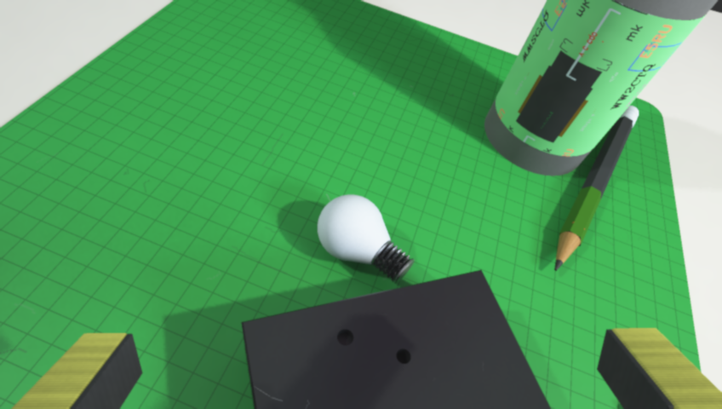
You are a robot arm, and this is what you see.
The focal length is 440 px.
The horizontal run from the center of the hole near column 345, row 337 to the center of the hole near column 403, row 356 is 2 cm.
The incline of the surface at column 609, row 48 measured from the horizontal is 90 degrees.
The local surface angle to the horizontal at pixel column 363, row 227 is 34 degrees.
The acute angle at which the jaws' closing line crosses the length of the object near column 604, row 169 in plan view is 54 degrees.
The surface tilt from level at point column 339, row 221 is 36 degrees.
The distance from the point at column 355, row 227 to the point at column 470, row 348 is 6 cm.
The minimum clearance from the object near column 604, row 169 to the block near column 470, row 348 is 5 cm.
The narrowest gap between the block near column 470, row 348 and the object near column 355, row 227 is 1 cm.
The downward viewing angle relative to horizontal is 52 degrees.
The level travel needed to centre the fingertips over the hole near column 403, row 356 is 2 cm.
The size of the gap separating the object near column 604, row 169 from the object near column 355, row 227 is 6 cm.
